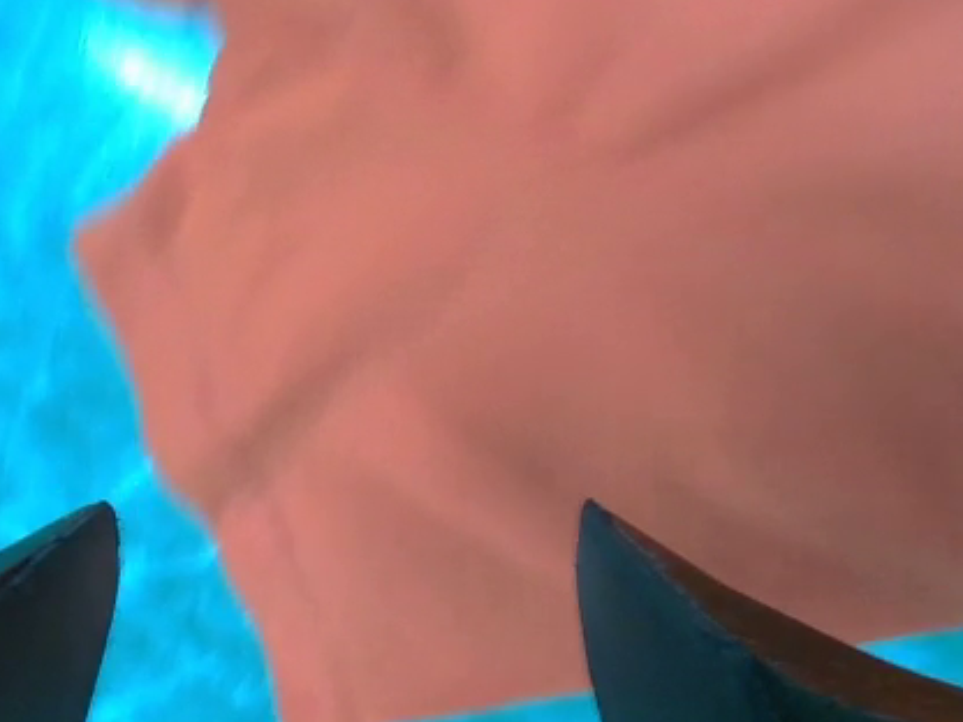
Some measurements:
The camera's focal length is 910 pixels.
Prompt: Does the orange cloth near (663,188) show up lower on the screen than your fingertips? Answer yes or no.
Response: no

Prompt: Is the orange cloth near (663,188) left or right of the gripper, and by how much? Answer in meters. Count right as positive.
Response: +0.063

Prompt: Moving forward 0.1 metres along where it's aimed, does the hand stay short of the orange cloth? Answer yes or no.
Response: no

